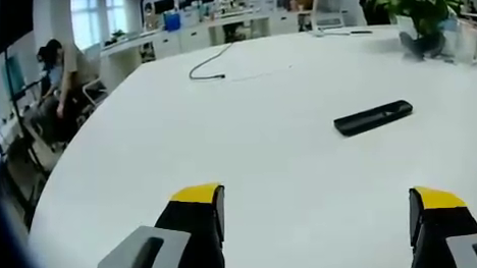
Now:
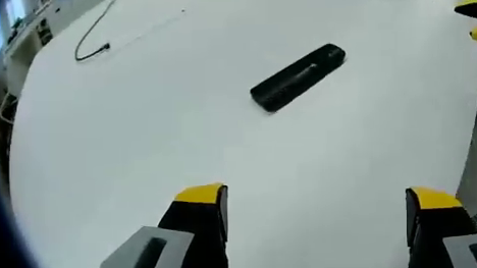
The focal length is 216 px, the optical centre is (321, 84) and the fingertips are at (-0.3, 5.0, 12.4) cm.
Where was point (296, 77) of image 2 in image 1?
[371, 118]
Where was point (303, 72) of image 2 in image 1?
[377, 116]
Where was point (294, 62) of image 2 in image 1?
[371, 108]
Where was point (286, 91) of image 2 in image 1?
[362, 125]
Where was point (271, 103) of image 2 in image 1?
[348, 131]
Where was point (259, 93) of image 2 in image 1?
[340, 123]
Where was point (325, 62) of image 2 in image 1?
[396, 112]
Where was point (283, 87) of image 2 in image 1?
[360, 122]
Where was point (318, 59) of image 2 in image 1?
[391, 109]
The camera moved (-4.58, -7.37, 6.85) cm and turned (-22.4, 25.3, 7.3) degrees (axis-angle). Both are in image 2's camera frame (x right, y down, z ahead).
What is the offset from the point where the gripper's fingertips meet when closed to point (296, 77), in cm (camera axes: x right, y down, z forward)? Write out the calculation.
Same point in image 1: (371, 118)
Lens distortion: small
Corrected for the turn = (371, 118) rotated by (22.4, -25.3, -7.3) degrees = (271, 31)
Disparity in y = 31 - 77 = -46 px
Pixels from centre = 31 - 84 = -53 px
Depth = (focal length * move down - pixels from centre * move ahead) / disparity = (216 * (-7.37) - (-53) * 6.85) / (-46) = (-1591.92 - (-363.05)) / (-46) = -1228.87 / (-46) = 26.7 cm
Right of the camera = (x - centre x) * depth / focal length = (296 - 321) * 26.7 / 216 = -3.1 cm
Down from the camera = (y - centre y) * depth / focal length = (77 - 84) * 26.7 / 216 = -0.9 cm
Offset = (right, down, depth) - fingertips = (-3.1, -0.9, 26.7) - (-0.3, 5.0, 12.4) = (-2.8, -5.9, 14.3) cm
Would closing now pinch that exact spot? no
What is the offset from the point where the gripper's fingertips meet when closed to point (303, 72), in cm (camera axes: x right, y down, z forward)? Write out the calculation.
Same point in image 1: (377, 116)
Lens distortion: small
Corrected for the turn = (377, 116) rotated by (22.4, -25.3, -7.3) degrees = (277, 28)
Disparity in y = 28 - 72 = -44 px
Pixels from centre = 28 - 84 = -56 px
Depth = (focal length * move down - pixels from centre * move ahead) / disparity = (216 * (-7.37) - (-56) * 6.85) / (-44) = (-1591.92 - (-383.6)) / (-44) = -1208.32 / (-44) = 27.5 cm
Right of the camera ≈ -2.4 cm
Down from the camera ≈ -1.4 cm
Offset = (right, down, depth) - fingertips = (-2.4, -1.4, 27.5) - (-0.3, 5.0, 12.4) = (-2.1, -6.4, 15.1) cm
Would closing now pinch that exact spot? no
